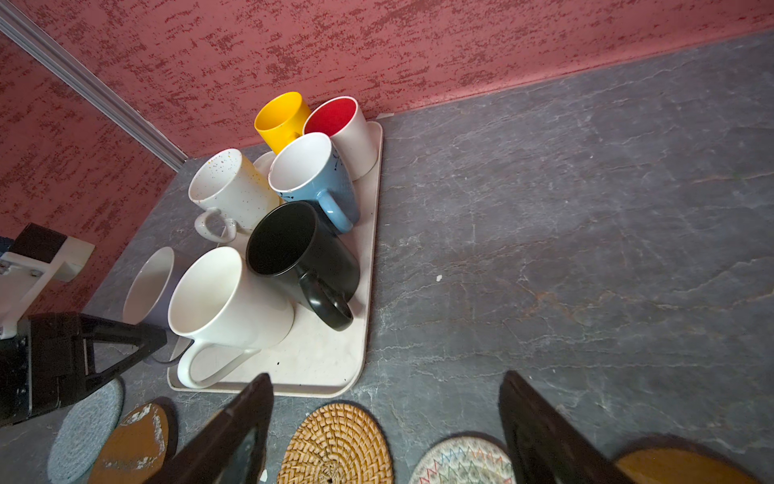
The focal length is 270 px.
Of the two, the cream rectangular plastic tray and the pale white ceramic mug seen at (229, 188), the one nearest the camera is the cream rectangular plastic tray.
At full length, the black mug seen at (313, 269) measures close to 12.2 cm.
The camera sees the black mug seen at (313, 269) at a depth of 24.9 cm.
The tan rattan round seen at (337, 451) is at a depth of 23.6 cm.
